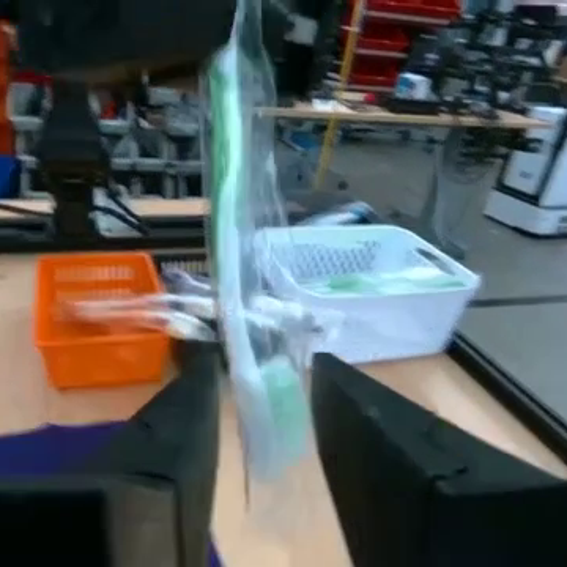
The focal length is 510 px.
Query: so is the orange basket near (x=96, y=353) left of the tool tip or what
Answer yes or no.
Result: Yes
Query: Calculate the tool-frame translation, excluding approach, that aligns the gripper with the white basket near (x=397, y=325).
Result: 0.16 metres to the right / 0.14 metres down
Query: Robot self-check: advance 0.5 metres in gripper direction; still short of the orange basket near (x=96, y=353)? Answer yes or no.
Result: No
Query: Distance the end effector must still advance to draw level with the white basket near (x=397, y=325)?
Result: 0.34 metres
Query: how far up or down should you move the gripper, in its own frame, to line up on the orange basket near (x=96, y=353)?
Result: 0.14 metres down
